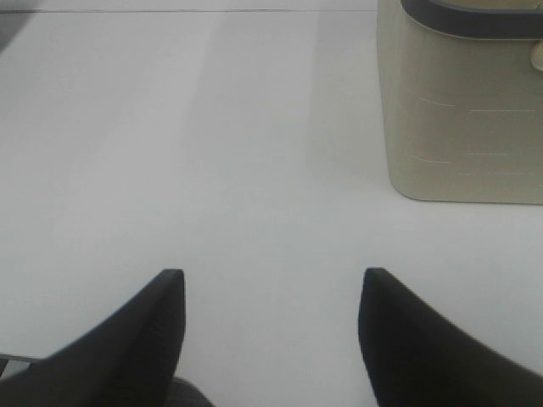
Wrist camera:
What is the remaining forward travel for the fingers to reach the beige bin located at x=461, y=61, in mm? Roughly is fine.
201 mm
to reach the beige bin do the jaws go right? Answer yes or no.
yes
